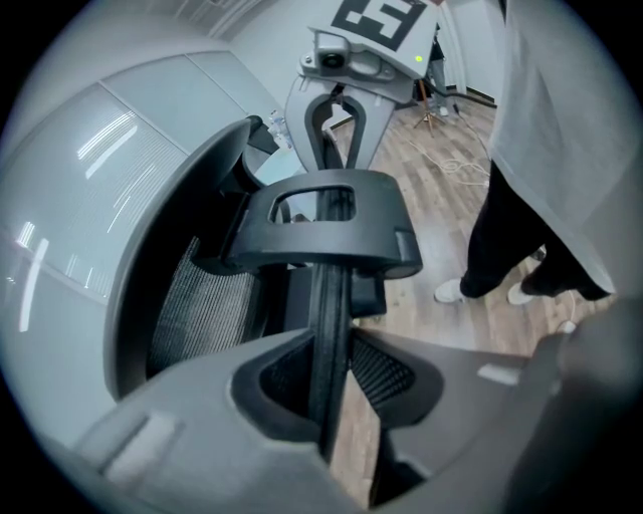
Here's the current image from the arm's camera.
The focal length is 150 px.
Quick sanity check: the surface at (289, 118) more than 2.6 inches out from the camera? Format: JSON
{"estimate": true}
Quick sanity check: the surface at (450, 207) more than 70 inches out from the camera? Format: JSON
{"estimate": false}
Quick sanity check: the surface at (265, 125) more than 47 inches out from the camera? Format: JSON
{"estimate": true}
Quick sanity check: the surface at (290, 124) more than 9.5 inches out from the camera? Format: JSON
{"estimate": false}
